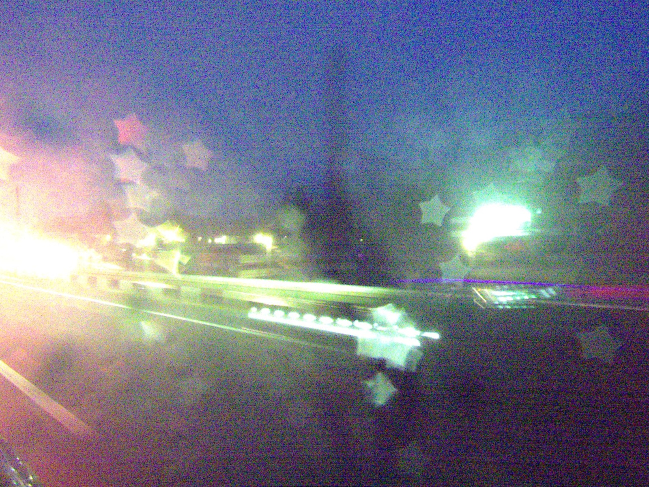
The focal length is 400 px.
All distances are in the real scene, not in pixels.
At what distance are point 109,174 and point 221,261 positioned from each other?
6089 cm

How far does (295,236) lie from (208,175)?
47.4 metres

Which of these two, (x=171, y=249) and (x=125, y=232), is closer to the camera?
(x=171, y=249)

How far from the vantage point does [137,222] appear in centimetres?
5686

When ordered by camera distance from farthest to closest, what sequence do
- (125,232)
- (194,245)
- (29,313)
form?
(125,232)
(194,245)
(29,313)

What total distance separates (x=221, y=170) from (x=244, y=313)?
78.3 feet

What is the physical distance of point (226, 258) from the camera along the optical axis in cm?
6342

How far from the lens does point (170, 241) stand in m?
45.3

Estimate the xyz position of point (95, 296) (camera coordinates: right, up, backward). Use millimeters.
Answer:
(-7886, -1784, -13800)

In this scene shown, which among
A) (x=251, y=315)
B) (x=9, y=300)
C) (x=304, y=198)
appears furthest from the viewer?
(x=304, y=198)

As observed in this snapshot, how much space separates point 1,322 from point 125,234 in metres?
50.6

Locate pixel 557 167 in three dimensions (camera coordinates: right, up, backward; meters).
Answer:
(18.48, 5.90, -32.45)

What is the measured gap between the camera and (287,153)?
206 cm

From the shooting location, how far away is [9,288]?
54.6ft

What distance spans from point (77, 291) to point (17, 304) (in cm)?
374

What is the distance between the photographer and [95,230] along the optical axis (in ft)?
224

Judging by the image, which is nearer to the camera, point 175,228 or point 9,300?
point 9,300

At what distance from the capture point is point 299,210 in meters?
50.1

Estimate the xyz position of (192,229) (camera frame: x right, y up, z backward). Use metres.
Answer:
(-15.36, 1.52, -46.82)

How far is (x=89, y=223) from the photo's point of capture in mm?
67979

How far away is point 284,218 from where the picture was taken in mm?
47563

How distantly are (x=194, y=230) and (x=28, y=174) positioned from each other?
4506cm

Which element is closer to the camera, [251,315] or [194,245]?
[251,315]
